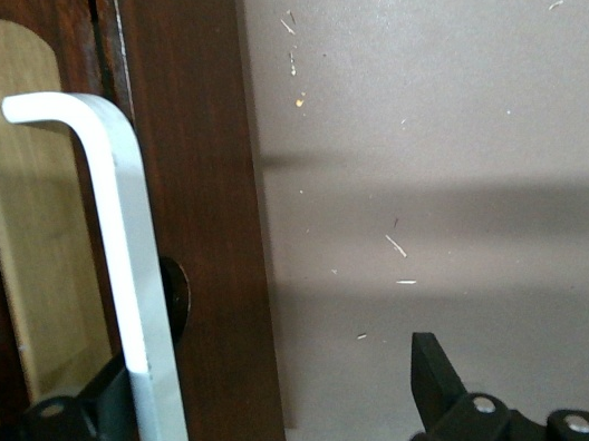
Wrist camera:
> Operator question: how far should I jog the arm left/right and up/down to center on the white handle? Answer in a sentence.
That's 43 mm to the left and 78 mm up.
